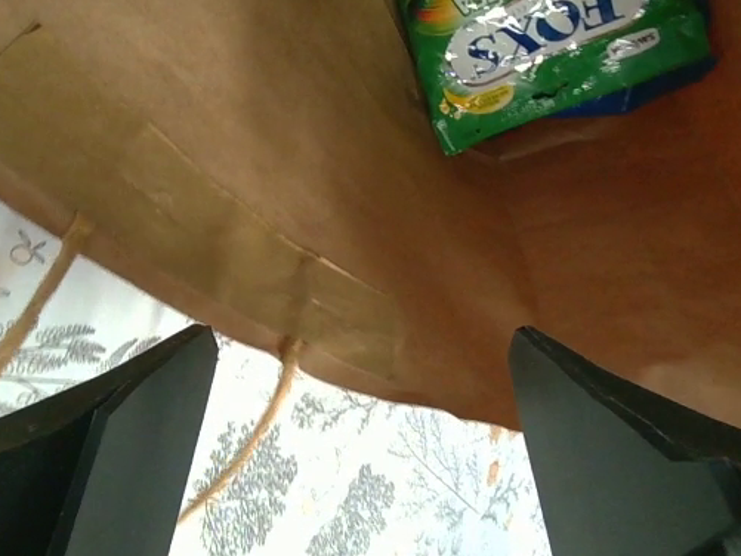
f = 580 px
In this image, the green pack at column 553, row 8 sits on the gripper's right.
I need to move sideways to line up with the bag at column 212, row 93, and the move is 6 centimetres left.
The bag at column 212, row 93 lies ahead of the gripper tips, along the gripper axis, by 10 centimetres.
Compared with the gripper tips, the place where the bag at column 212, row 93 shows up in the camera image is higher.
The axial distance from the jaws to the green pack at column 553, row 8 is 20 centimetres.
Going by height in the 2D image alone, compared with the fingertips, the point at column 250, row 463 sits lower.
